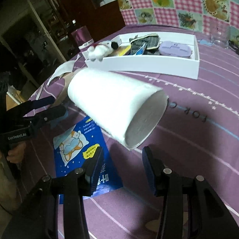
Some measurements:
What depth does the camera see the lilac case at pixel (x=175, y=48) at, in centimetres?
16.2 centimetres.
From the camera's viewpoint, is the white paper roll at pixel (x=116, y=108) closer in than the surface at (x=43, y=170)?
Yep.
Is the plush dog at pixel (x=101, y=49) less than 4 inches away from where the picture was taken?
Nope.
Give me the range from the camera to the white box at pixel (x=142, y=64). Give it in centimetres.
19.9 centimetres.
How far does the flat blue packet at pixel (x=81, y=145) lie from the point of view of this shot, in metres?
0.160 metres.
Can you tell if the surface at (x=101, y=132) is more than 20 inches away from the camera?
Nope.
